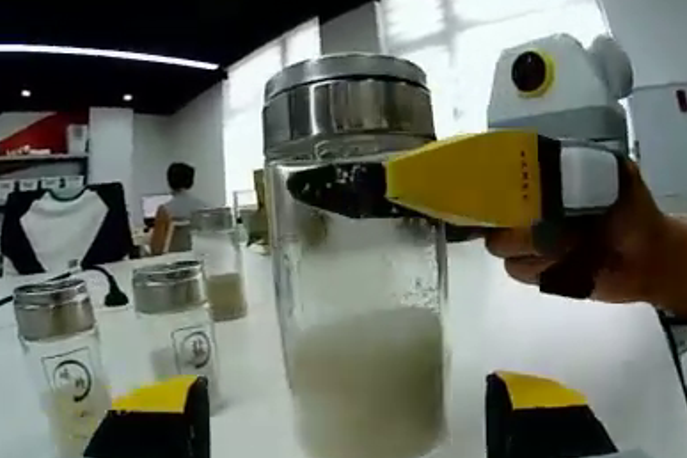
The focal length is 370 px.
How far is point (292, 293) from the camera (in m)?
0.10
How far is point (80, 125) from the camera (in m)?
3.82
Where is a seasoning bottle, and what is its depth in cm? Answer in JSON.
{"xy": [355, 263], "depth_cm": 9.1}
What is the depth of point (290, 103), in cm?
9.6
